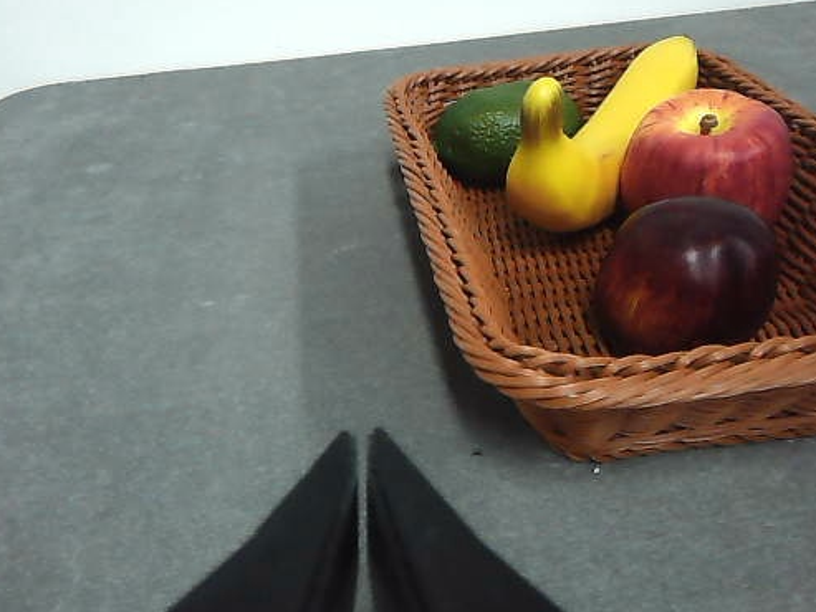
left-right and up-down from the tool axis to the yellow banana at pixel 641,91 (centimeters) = 14.4 right, 2.2 up
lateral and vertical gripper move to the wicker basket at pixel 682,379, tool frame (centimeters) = 9.0 right, 3.2 down
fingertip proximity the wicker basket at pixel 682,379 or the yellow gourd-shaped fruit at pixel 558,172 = wicker basket
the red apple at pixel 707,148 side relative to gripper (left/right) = right
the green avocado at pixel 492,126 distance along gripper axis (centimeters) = 30.3
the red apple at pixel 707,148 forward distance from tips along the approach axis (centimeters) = 20.8
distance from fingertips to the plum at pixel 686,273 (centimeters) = 17.7
